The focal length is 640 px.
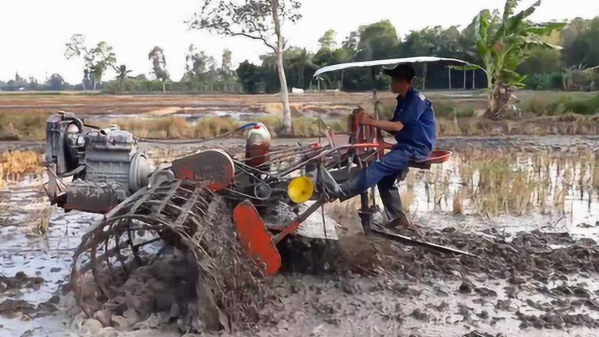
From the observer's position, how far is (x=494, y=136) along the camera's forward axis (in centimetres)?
2062

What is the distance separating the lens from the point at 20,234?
27.2 feet

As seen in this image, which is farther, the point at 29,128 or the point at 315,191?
the point at 29,128

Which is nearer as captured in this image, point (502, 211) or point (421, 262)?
point (421, 262)

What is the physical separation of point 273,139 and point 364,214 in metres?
15.7

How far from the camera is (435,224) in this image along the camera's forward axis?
27.8ft

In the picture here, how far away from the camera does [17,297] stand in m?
5.90

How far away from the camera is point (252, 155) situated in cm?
622

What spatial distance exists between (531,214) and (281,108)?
22797 mm

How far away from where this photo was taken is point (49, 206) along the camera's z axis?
31.9 ft

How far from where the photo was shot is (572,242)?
24.5 ft

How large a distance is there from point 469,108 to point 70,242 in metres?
20.3

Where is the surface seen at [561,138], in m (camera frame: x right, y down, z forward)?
(8.05, -0.94, 19.87)

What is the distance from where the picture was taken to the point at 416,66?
620 centimetres

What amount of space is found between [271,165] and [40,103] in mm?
37682

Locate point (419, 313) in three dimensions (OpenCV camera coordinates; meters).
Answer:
(0.99, 1.20, 5.32)

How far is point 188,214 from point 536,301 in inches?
122

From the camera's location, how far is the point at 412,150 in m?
5.90

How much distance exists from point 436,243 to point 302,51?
1426 inches

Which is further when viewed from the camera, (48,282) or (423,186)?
(423,186)

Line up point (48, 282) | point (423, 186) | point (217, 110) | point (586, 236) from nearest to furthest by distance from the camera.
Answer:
point (48, 282), point (586, 236), point (423, 186), point (217, 110)

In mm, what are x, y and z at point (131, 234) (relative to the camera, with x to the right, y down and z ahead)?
(-1651, 643, 6323)

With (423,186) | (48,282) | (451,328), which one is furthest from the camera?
(423,186)
